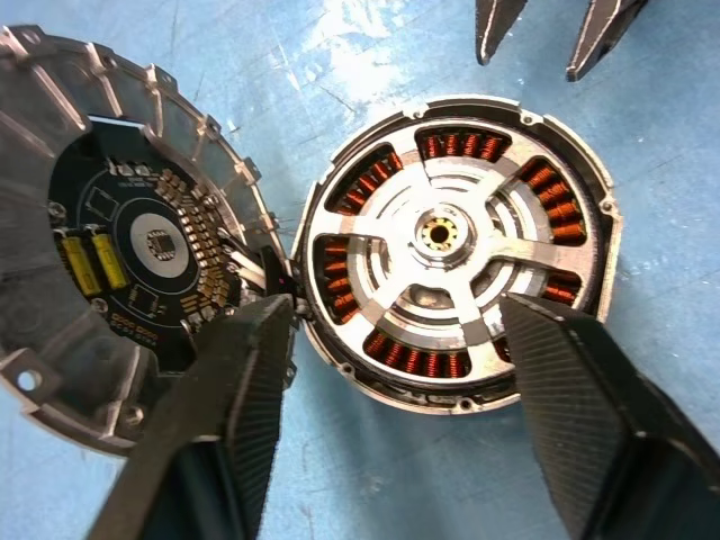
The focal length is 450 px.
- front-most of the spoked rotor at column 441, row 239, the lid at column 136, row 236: The lid
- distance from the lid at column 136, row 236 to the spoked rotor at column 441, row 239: 8.1 cm
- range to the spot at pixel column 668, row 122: 14.3 cm
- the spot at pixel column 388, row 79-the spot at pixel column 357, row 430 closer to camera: The spot at pixel column 357, row 430
